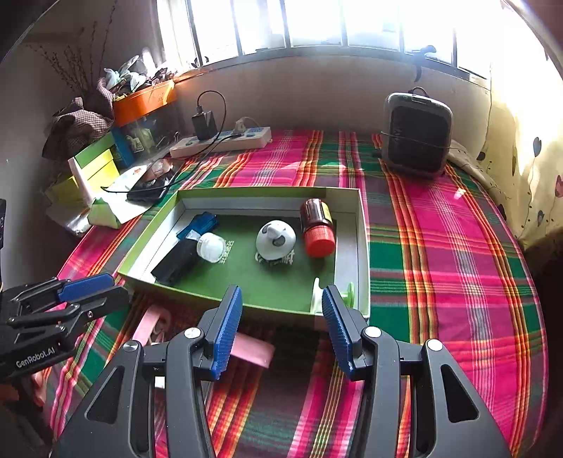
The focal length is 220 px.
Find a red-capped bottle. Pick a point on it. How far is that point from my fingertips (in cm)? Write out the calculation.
Where the fingertips would meet: at (281, 296), depth ≈ 12.9 cm
Red-capped bottle: at (317, 226), depth ≈ 19.8 cm
Ahead = object depth - fingertip depth = 19.8 - 12.9 = 6.9 cm
Right of the fingertips ≈ 3.3 cm
Down from the fingertips ≈ -4.6 cm
Distance = √(ahead² + right² + down²) = √(6.9² + 3.3² + (-4.6)²) = 8.9 cm
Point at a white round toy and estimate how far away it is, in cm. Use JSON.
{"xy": [276, 238], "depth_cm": 20.6}
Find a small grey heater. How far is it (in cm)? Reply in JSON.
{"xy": [417, 137], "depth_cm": 25.6}
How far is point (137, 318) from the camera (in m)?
0.179
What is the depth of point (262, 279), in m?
0.200
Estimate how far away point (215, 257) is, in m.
0.212
